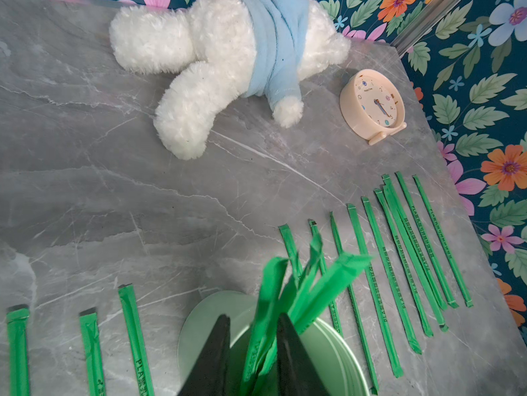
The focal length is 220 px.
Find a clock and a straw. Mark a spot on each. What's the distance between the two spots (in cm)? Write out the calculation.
Clock: at (371, 102), depth ≈ 41.5 cm
Straw: at (424, 197), depth ≈ 43.4 cm
Gap in the image plane ≈ 20.2 cm
Depth gap = 43.4 - 41.5 = 1.9 cm
Straight-line distance = √(gap in the image plane² + depth gap²) = √(20.2² + 1.9²) = 20.3 cm
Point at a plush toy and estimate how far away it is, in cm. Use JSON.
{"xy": [246, 47], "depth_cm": 25.1}
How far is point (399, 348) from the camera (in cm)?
32.2
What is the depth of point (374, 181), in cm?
40.1
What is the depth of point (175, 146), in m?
0.258
